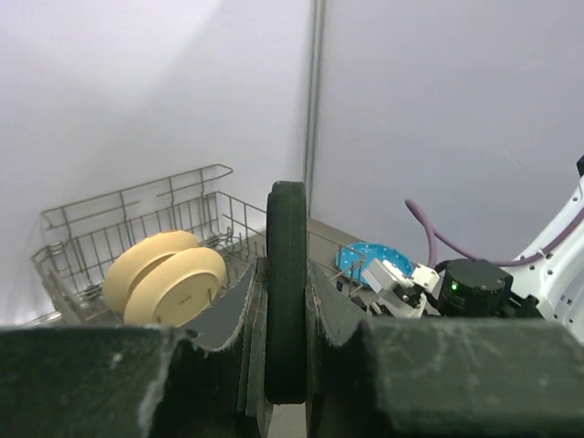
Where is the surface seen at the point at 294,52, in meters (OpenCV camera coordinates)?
(0.004, -0.471, 0.997)

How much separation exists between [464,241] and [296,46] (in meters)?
0.690

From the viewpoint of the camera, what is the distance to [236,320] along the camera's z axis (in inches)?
3.17

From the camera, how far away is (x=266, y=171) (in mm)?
1085

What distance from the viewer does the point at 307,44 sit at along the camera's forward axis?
1021 millimetres

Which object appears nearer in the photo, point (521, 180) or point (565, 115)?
point (565, 115)

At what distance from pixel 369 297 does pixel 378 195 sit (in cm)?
33.3

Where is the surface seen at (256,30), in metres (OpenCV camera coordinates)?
(-0.090, -0.473, 0.885)

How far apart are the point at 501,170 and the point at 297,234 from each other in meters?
0.825

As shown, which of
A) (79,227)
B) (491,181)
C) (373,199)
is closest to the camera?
(79,227)

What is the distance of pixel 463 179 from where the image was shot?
85.3cm

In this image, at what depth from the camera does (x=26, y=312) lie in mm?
718

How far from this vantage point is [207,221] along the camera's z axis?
0.994 metres

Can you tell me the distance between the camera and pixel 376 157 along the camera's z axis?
1.006 metres

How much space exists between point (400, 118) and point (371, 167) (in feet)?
0.530

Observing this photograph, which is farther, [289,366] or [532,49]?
[532,49]

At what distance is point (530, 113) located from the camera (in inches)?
28.37

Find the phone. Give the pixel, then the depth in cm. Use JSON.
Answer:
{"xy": [286, 274], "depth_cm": 10.8}
